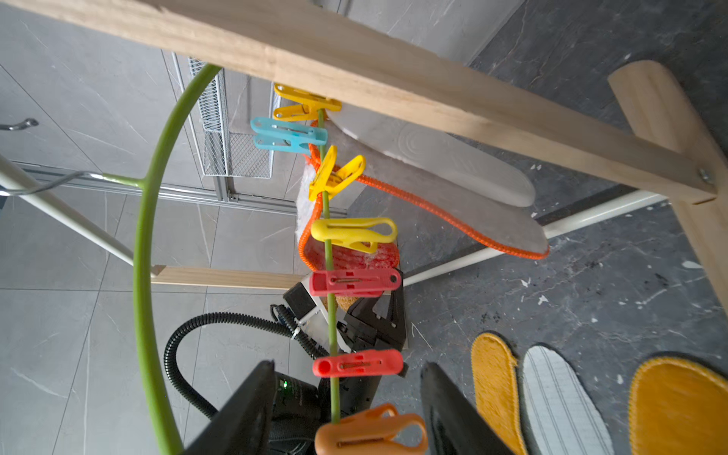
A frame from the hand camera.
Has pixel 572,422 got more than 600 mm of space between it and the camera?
no

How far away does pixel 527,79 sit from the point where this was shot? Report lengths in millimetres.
Estimated at 322 mm.

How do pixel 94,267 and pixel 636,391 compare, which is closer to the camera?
Pixel 636,391, it seems.

